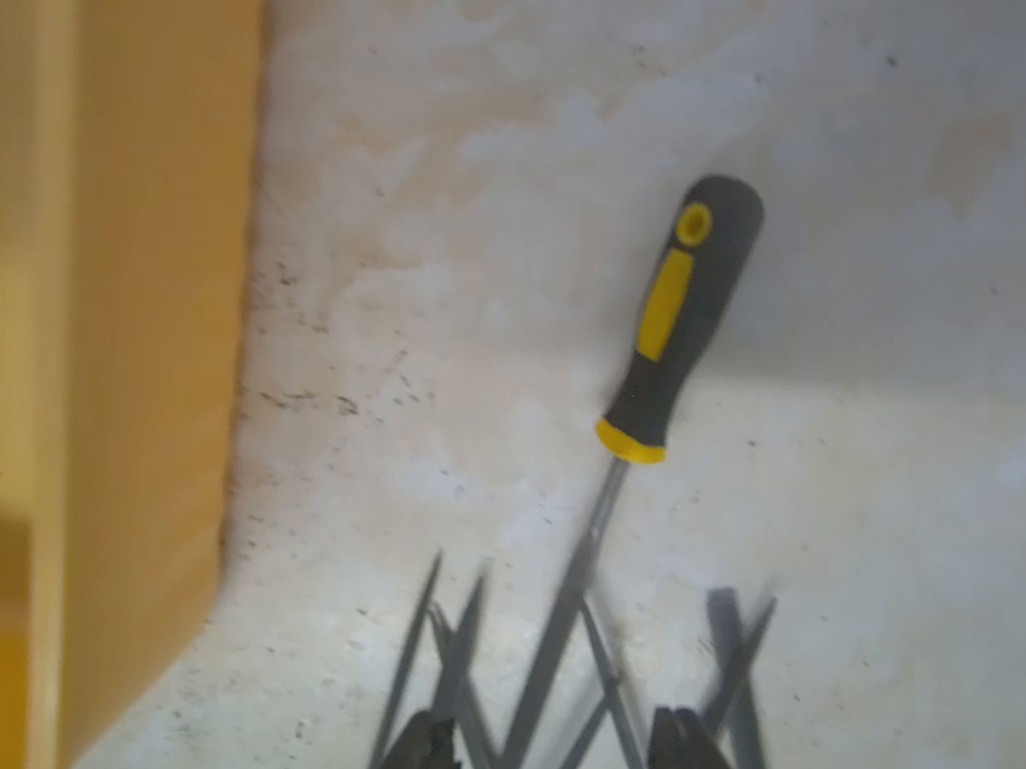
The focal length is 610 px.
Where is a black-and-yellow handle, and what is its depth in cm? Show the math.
Position in the image: (715, 230)
Edge pixels: (645, 304), (712, 332)
Span in the image = √((712 - 645)² + (332 - 304)²) = 73 px
Physical span ≈ 1.7 cm
Distance from the camera = focal length · physical span / span in the image = 610 · 1.7 / 73 = 14.2 cm
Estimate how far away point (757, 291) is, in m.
0.14
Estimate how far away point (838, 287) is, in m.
0.14
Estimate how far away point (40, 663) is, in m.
0.10
